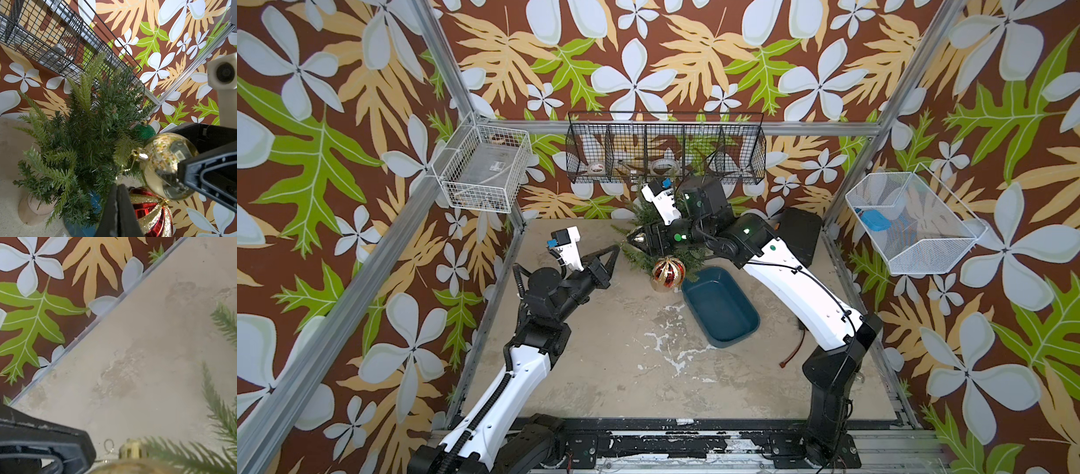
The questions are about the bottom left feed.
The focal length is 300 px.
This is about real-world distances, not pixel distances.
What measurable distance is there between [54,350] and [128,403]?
0.258 m

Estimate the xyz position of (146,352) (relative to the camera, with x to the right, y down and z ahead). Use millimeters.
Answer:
(56, -7, 571)

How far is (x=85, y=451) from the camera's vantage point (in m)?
0.141

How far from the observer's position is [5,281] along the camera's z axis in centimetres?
55.5

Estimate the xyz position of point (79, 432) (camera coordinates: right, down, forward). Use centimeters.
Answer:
(-1.8, 3.4, 14.4)

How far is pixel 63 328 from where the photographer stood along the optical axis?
691 mm

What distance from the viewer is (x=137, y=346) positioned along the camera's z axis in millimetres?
586

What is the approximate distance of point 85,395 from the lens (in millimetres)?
585

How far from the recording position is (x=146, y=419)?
0.506 meters

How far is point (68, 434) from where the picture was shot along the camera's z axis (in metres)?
0.143

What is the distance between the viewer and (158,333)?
0.580 m

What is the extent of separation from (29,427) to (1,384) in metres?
0.568

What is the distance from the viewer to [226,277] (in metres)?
0.572

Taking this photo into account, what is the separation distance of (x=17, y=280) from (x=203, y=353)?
36.8 cm

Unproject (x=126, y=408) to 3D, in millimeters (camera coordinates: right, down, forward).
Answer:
(16, 88, 534)
